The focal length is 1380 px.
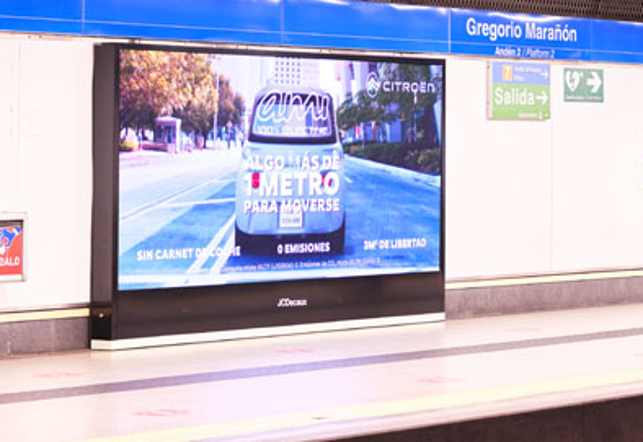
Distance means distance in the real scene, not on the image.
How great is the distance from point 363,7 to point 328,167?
4.33 ft

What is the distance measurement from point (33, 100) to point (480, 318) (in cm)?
415

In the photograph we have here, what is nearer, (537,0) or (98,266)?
(98,266)

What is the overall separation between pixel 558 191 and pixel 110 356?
4.41 meters

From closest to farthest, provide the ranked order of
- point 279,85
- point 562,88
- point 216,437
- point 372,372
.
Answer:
point 216,437 → point 372,372 → point 279,85 → point 562,88

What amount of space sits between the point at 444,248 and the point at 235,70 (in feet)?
7.46

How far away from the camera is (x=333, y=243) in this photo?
33.0 feet

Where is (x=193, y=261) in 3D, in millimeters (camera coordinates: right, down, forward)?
(-865, 275, 9377)

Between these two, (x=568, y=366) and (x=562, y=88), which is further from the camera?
(x=562, y=88)

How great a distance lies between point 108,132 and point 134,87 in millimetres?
355

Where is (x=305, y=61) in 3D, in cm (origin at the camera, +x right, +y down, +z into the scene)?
(-11, -115, 988)

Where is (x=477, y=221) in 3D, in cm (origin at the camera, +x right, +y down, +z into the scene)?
(125, 0, 1109)

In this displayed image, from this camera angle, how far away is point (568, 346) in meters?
9.28

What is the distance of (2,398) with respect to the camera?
7.24 metres

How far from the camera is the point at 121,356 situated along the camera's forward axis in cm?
891

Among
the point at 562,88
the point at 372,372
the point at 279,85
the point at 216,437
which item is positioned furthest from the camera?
the point at 562,88

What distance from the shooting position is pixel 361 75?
10119 millimetres

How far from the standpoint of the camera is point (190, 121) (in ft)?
30.7

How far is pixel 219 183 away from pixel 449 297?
96.3 inches

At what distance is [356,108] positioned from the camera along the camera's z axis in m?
10.1

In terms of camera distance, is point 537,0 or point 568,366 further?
point 537,0

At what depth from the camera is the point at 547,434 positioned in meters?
6.91

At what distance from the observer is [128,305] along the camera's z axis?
359 inches
